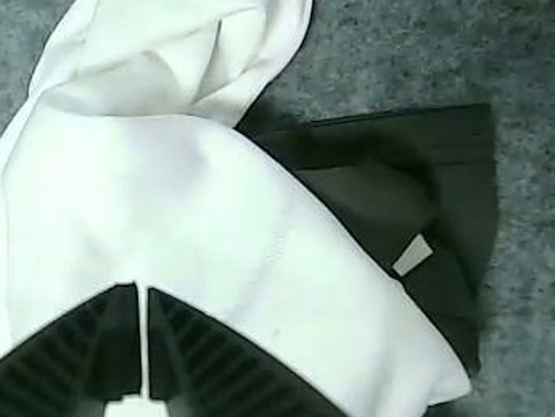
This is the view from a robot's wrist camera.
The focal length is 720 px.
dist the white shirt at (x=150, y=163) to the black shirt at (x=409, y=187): 8 cm
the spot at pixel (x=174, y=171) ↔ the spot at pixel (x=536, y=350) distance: 14 cm
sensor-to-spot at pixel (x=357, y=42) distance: 26 cm
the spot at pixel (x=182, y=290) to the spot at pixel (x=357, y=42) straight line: 11 cm
